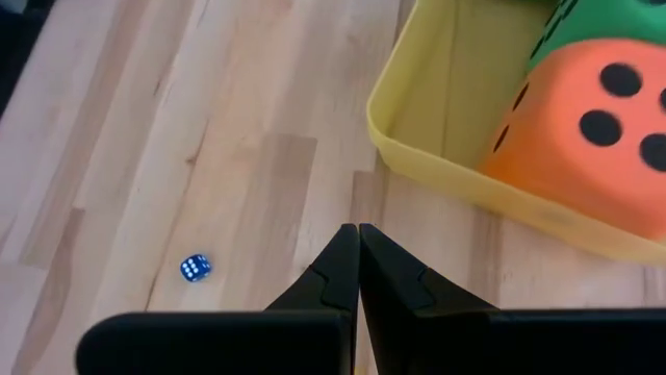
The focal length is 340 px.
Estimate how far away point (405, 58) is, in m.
0.214
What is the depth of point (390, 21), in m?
0.268
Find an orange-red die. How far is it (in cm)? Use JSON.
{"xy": [593, 124], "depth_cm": 14.6}
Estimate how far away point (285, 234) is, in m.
0.232
